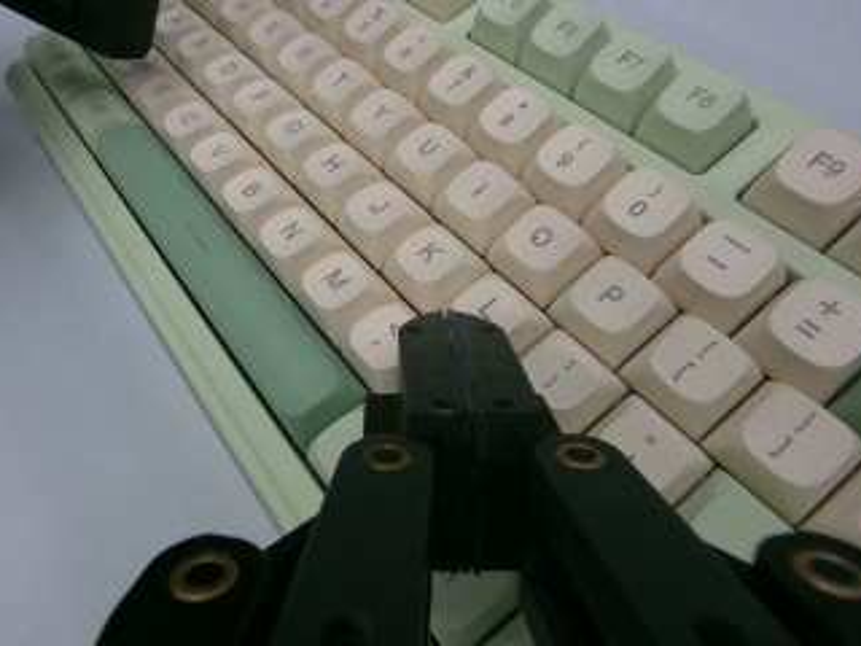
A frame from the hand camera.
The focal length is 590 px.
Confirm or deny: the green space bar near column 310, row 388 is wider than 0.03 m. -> no
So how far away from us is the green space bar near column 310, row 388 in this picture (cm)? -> Looks like 11.8 cm.
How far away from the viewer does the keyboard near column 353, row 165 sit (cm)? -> 14.4 cm or so.
